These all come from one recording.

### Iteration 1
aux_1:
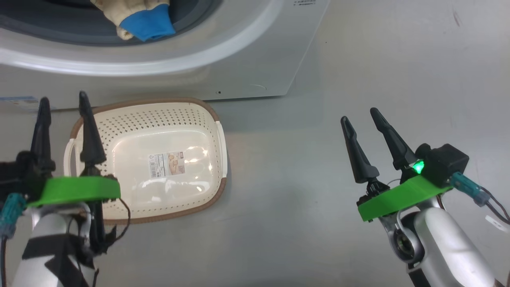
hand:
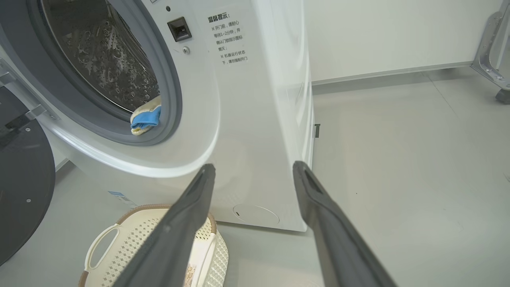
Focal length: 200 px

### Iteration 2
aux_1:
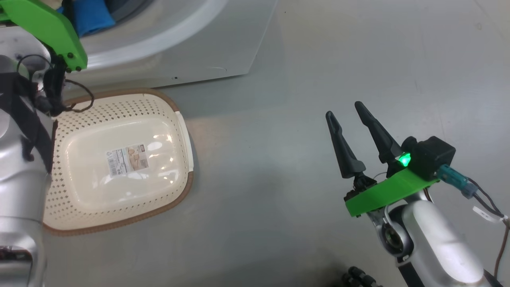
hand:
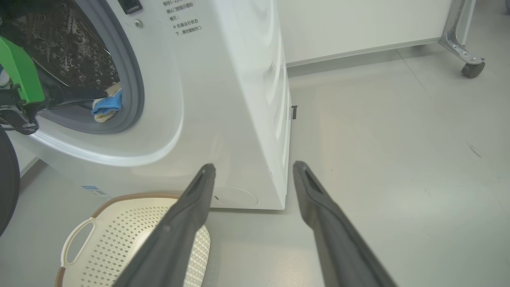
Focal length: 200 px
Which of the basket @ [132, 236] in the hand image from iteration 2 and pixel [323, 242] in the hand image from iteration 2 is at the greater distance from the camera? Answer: the basket @ [132, 236] in the hand image from iteration 2
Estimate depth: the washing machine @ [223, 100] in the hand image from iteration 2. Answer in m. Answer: 0.229 meters
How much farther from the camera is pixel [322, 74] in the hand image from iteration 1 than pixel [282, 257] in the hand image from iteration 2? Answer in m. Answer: 0.317 meters
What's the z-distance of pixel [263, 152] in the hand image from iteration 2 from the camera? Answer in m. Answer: 0.285 meters
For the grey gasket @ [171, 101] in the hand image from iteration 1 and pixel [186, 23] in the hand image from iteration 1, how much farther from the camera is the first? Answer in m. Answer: 0.078 meters
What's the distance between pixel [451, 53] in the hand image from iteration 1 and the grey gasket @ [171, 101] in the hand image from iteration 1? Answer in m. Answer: 0.835 meters
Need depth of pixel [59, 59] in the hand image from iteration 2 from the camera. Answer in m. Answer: 0.381 meters
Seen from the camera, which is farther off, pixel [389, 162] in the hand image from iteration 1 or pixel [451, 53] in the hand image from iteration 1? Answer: pixel [451, 53] in the hand image from iteration 1
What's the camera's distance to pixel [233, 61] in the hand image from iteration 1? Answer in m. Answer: 0.192 meters
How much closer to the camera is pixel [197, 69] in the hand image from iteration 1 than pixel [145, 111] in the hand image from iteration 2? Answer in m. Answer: 0.067 meters
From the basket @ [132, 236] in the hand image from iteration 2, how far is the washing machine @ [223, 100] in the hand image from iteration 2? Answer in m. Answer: 0.474 meters
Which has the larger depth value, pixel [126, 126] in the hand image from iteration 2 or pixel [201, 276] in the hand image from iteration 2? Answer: pixel [201, 276] in the hand image from iteration 2
